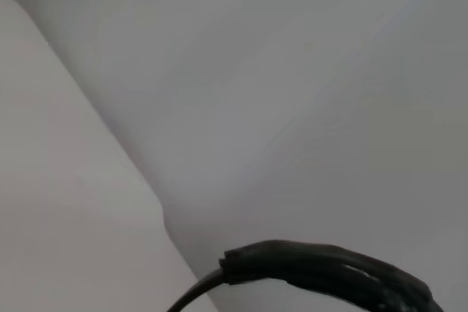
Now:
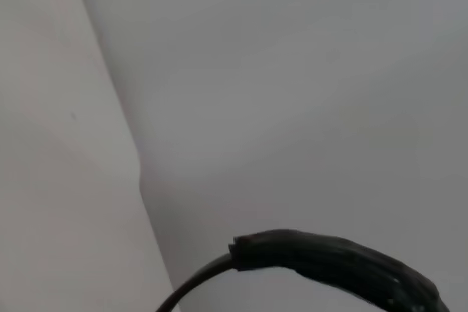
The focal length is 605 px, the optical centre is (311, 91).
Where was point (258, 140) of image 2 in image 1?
[265, 153]
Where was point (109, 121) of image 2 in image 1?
[120, 176]
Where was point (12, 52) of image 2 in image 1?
[4, 140]
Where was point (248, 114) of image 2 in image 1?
[249, 131]
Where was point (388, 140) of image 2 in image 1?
[387, 117]
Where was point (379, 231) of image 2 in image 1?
[403, 207]
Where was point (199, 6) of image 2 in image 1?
[175, 40]
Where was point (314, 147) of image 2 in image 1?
[319, 144]
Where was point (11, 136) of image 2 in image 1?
[20, 222]
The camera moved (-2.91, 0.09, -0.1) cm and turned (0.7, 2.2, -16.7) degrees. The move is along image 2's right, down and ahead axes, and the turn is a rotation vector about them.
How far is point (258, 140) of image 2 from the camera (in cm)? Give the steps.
Same point in image 1: (265, 153)
Lens distortion: small
Without the rotation = (265, 153) rotated by (-0.7, -2.2, 16.7) degrees = (225, 141)
Shift in x = 225 - 258 = -33 px
Pixels from centre = 225 - 311 = -86 px
Depth = (focal length · move right - pixels from centre · move ahead) / shift = (605 · (-2.91) - (-86) · (-0.1)) / (-33) = (-1760.55 - 8.6) / (-33) = -1769.15 / (-33) = 53.6 cm
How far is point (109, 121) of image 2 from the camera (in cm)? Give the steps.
Same point in image 1: (120, 176)
Lens distortion: small
Without the rotation = (120, 176) rotated by (-0.7, -2.2, 16.7) degrees = (76, 122)
Shift in x = 76 - 109 = -33 px
Pixels from centre = 76 - 311 = -235 px
Depth = (focal length · move right - pixels from centre · move ahead) / shift = (605 · (-2.91) - (-235) · (-0.1)) / (-33) = (-1760.55 - 23.5) / (-33) = -1784.05 / (-33) = 54.1 cm
